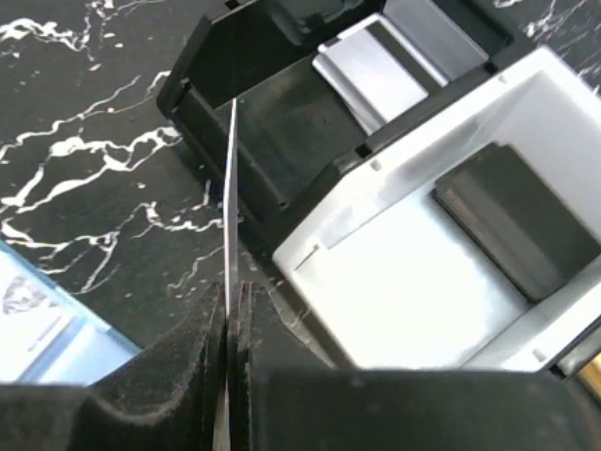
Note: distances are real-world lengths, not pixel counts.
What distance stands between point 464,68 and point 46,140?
270 mm

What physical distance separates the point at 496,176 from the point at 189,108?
0.623ft

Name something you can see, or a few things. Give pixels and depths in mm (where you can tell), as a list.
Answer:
- thin card [231, 197]
- black card [511, 219]: 333 mm
- tray [471, 101]: 288 mm
- grey card [372, 65]: 363 mm

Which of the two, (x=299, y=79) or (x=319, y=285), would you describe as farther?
(x=299, y=79)

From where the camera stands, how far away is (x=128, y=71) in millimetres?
369

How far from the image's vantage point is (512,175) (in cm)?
34.2

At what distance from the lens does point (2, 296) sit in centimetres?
29.7

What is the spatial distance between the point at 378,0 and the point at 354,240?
16.8 centimetres

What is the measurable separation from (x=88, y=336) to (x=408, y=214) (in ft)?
0.665

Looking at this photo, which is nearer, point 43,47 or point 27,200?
point 27,200

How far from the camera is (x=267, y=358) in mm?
89

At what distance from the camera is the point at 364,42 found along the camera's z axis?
0.370 meters

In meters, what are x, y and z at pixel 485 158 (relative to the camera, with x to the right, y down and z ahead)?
(0.113, -0.041, 0.345)

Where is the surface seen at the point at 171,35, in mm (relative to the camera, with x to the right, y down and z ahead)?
(-92, -135, 383)

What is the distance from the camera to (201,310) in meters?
0.116

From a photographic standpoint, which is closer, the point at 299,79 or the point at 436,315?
the point at 436,315

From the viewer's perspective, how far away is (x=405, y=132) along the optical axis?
0.912ft

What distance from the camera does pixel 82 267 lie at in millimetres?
315
